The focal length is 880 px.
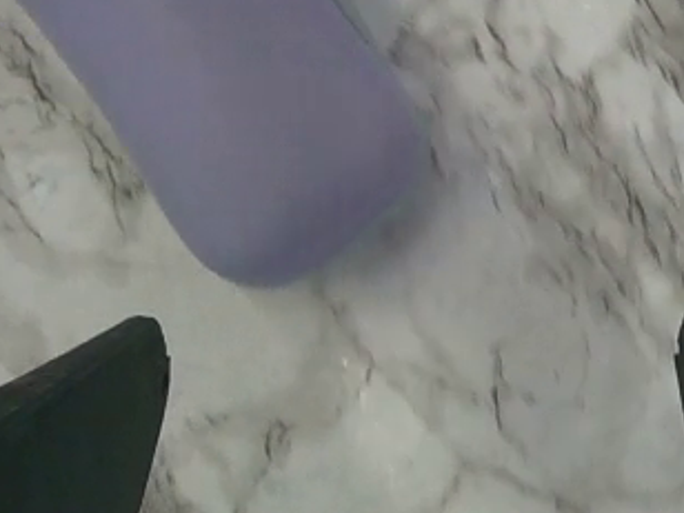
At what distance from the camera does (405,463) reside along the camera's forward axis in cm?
26.7

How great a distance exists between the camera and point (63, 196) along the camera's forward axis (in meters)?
0.283

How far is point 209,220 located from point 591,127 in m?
0.113

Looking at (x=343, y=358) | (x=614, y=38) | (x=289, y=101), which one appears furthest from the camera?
(x=343, y=358)

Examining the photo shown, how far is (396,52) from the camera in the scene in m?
0.256

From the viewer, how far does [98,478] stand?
0.126 meters

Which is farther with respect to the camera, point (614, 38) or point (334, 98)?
point (614, 38)

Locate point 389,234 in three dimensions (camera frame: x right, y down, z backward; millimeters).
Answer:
(15, -7, -262)

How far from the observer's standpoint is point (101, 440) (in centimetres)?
12.7

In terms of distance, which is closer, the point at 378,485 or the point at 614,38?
the point at 614,38

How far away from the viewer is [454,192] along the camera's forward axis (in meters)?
0.256

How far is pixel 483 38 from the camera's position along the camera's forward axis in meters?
0.250

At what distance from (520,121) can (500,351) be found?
6.9 centimetres

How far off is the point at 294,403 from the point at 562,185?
10.5 centimetres

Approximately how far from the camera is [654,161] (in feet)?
0.796

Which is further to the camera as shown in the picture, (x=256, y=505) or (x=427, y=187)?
(x=256, y=505)

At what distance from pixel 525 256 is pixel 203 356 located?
0.340 ft

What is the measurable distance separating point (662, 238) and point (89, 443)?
0.177m

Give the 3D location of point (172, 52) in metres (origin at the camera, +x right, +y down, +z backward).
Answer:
(-0.039, -0.047, -0.206)

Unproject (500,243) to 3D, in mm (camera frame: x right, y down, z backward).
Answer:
(47, -4, -255)

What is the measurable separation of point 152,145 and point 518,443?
0.445 feet

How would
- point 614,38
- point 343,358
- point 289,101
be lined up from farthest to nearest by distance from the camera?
point 343,358 → point 614,38 → point 289,101

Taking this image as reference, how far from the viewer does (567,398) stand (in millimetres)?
255
